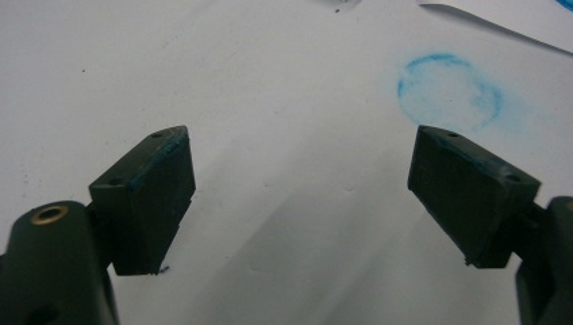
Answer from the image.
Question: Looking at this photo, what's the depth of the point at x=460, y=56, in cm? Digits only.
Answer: 15.0

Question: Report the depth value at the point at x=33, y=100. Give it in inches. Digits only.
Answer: 7.2

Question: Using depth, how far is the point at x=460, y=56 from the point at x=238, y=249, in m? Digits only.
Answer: 0.144

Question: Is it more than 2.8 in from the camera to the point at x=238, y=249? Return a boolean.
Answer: True

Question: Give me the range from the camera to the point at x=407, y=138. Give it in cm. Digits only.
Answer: 13.3

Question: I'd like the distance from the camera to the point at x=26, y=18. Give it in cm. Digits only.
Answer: 23.0

